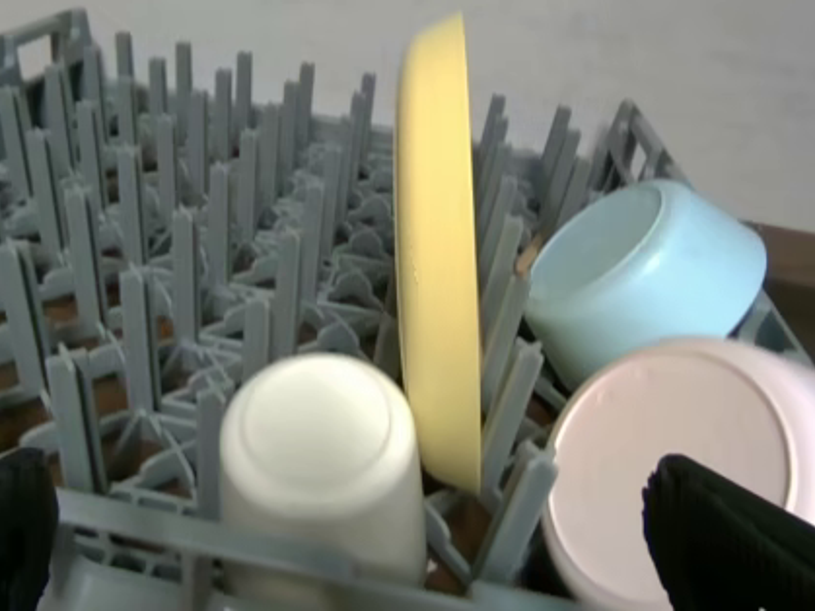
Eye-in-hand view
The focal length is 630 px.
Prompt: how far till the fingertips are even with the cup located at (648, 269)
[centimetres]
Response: Looks like 17.1 centimetres.

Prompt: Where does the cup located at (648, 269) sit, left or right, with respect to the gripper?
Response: That's right.

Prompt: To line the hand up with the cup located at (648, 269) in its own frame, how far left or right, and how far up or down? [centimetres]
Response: It's 12.7 centimetres to the right and 5.0 centimetres down.

